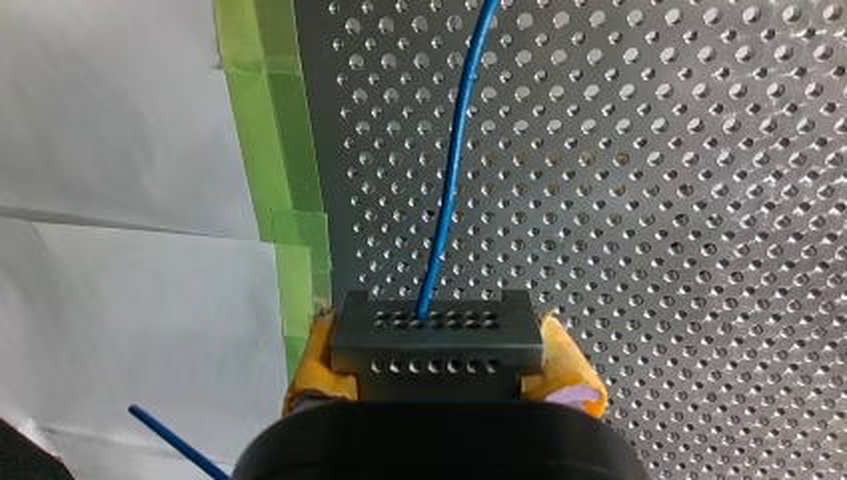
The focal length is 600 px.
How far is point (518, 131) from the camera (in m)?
0.37
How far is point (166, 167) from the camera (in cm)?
41.7
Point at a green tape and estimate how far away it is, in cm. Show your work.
Location: (272, 151)
Edges: (252, 192), (319, 182)
Size in the image = √((319 − 252)² + (192 − 182)²) = 68 px
Actual size ≈ 4.9 cm
Distance from the camera = focal length × actual size / size in the image = 600 × 4.9 / 68 = 43.2 cm
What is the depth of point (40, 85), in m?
0.40
